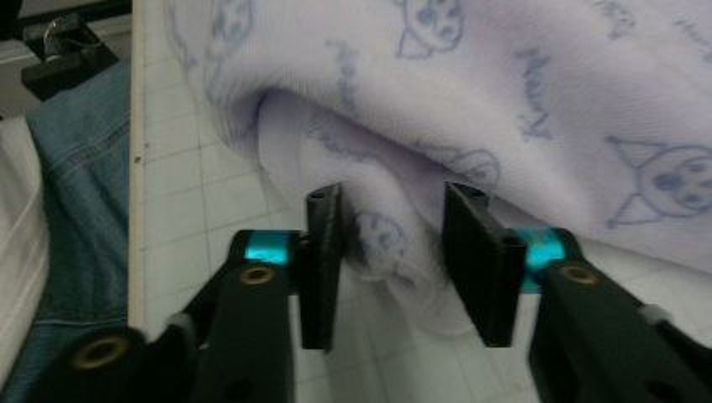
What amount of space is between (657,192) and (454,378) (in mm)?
85

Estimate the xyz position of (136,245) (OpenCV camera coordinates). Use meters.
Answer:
(-0.080, 0.016, 0.133)

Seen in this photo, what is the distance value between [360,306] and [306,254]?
0.162ft

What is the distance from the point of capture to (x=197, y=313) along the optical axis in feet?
0.222

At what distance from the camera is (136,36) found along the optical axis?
7.28 inches

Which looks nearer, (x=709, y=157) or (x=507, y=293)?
(x=507, y=293)

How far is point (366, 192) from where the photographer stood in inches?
3.81

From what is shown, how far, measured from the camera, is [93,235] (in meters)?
0.253

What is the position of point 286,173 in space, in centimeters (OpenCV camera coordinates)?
(-2.3, -0.9, 12.3)

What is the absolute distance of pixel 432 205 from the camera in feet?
0.351

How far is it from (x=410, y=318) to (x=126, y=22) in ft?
4.512

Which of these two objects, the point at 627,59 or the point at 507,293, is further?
the point at 627,59

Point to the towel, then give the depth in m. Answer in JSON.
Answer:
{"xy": [544, 101], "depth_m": 0.120}

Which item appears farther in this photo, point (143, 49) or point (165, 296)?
point (143, 49)

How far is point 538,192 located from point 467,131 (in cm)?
2.6

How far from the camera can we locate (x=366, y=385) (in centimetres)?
10.7

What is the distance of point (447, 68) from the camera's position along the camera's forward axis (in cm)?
10.0

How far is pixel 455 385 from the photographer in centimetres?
10.5
